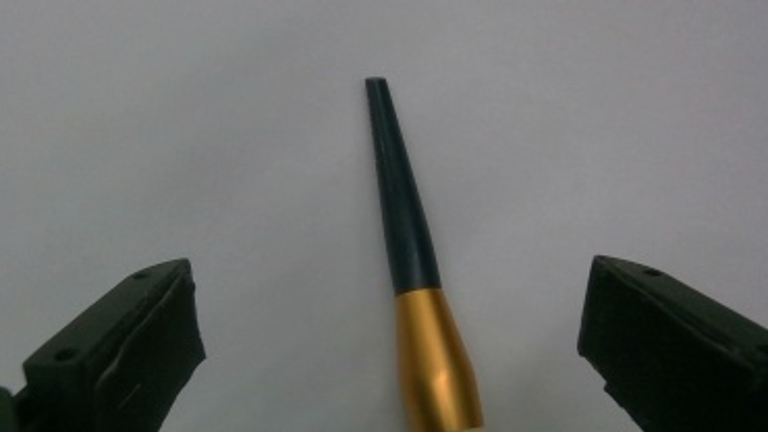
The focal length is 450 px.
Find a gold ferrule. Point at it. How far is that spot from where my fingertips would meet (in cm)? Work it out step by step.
Where the fingertips would meet: pixel (383, 279), depth: about 11.4 cm
Gold ferrule: pixel (436, 379), depth: about 15.3 cm
Forward = object depth - fingertip depth = 15.3 - 11.4 = 3.9 cm
Right of the fingertips: about 2.2 cm
Down from the fingertips: about 3.6 cm
Distance = sqrt(forward^2 + right^2 + down^2) = sqrt(3.9^2 + 2.2^2 + 3.6^2) = 5.7 cm
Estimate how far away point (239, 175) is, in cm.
18.9
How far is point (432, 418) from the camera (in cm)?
15.2
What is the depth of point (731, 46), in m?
0.204
